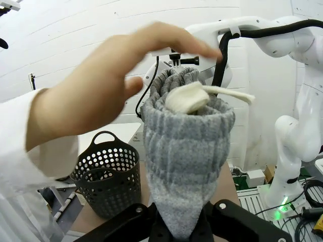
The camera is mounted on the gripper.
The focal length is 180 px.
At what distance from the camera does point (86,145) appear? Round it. 1.1 metres
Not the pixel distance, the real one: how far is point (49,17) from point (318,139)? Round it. 2.4 metres
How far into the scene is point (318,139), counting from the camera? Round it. 0.4 metres
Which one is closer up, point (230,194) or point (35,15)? Point (230,194)
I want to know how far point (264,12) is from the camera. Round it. 1.3 metres
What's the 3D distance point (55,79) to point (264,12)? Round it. 2.3 metres
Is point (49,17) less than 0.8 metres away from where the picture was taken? No
